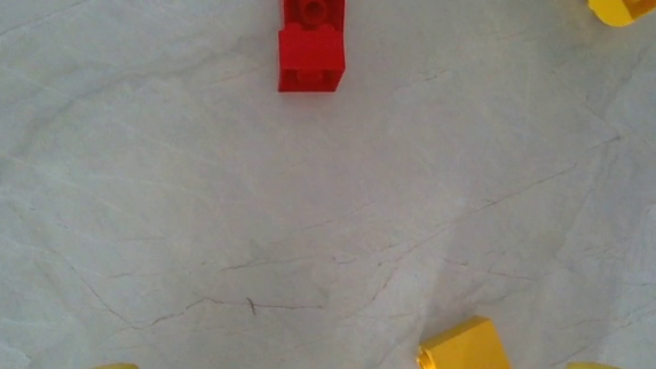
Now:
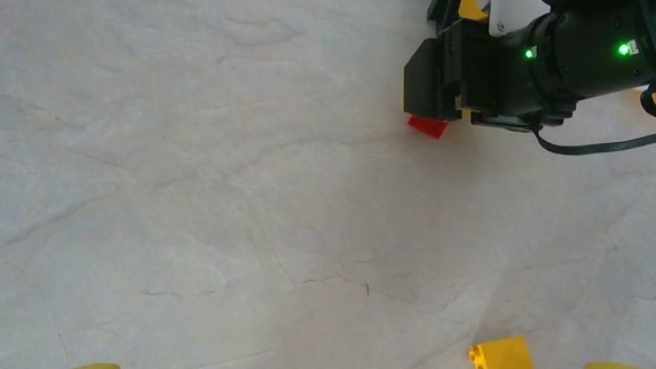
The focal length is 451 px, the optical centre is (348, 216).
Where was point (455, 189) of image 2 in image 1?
[364, 108]
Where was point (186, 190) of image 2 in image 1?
out of view
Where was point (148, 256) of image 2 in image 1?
out of view
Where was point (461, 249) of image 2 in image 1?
[387, 203]
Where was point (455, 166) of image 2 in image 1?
[359, 68]
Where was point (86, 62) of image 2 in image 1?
out of view
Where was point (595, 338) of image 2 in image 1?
[593, 281]
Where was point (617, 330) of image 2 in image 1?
[623, 260]
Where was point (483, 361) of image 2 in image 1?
out of view
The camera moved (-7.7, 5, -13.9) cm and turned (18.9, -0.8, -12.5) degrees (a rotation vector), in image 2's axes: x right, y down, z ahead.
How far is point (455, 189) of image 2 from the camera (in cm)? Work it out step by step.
In image 1: (364, 108)
Lens distortion: small
Corrected for the turn = (364, 108) rotated by (-18.9, 0.8, 12.5) degrees = (376, 264)
Shift in x = 376 - 455 = -79 px
Pixels from centre = 376 - 348 = 28 px
Depth = (focal length * move right - pixels from centre * move ahead) / shift = (451 * (-7.7) - 28 * (-13.9)) / (-79) = (-3472.7 - (-389.2)) / (-79) = -3083.5 / (-79) = 39.0 cm
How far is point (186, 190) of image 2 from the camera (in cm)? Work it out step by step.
In image 1: out of view, so can't triangulate
Depth by eye ≈ 33.9 cm
